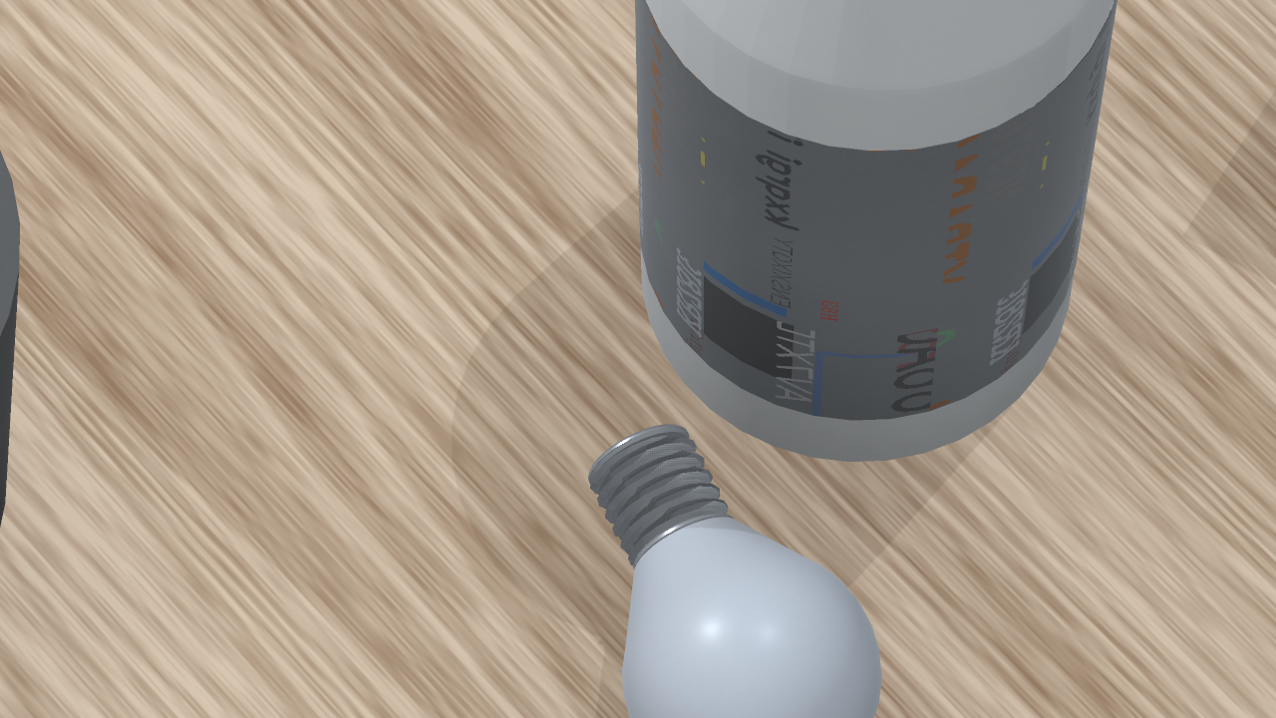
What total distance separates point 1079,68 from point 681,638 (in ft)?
0.330

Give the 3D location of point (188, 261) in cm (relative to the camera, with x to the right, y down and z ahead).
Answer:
(-6.9, -1.5, 75.7)

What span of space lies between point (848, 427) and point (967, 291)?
4.3cm

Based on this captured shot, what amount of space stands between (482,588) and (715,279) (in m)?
0.064

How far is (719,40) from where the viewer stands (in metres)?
0.642

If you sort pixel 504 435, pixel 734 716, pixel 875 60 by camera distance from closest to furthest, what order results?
pixel 875 60, pixel 734 716, pixel 504 435

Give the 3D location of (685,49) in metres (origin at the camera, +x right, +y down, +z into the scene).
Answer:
(0.006, -0.041, 0.654)

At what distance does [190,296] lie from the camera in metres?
0.755

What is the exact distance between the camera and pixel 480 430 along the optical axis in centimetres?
74.4

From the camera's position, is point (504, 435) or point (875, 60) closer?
point (875, 60)

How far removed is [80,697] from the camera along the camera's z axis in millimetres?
726

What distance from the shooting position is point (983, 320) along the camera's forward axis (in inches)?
27.87

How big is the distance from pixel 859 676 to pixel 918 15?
0.361ft

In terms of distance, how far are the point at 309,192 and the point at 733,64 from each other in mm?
134

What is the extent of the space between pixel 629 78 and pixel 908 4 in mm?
145

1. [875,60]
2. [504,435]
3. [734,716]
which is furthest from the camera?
[504,435]

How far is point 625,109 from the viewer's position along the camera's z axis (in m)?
0.768

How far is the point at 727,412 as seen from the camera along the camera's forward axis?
742 millimetres

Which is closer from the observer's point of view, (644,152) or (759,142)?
(759,142)

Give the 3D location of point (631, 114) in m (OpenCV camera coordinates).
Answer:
(-0.001, -0.038, 0.768)

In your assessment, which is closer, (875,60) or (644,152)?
(875,60)

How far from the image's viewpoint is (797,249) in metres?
0.682

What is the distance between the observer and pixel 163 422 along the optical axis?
74.6 centimetres
